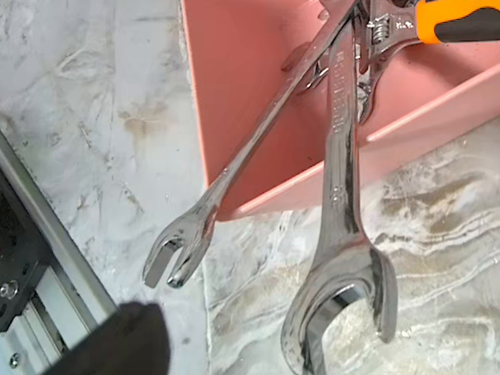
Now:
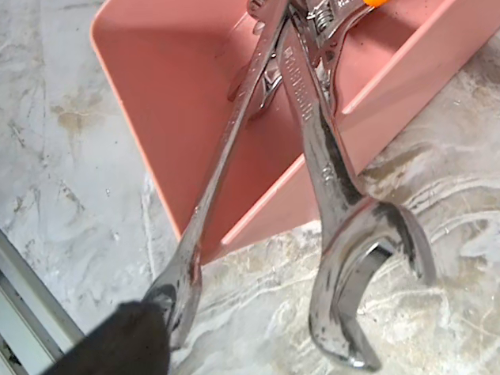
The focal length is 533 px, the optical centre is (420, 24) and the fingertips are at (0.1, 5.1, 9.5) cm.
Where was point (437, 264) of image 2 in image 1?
[482, 295]
